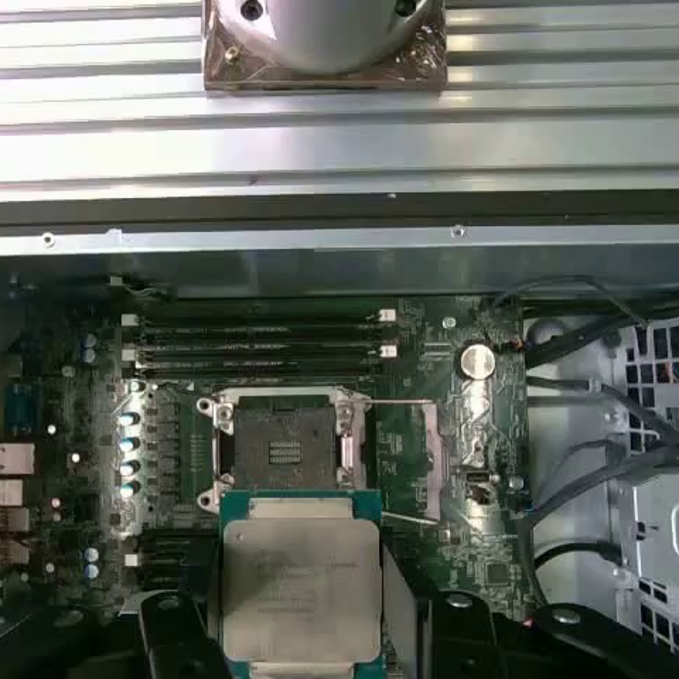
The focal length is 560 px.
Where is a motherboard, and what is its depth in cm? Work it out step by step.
Pixel: (157, 406)
Edges: (36, 458), (526, 458)
Apparent span = 526 - 36 = 490 px
Physical span ≈ 28.1 cm
Depth = focal length * physical span / apparent span = 560 * 28.1 / 490 = 32.1 cm
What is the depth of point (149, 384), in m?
0.334
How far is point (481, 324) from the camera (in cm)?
33.3
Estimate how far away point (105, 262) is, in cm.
26.1
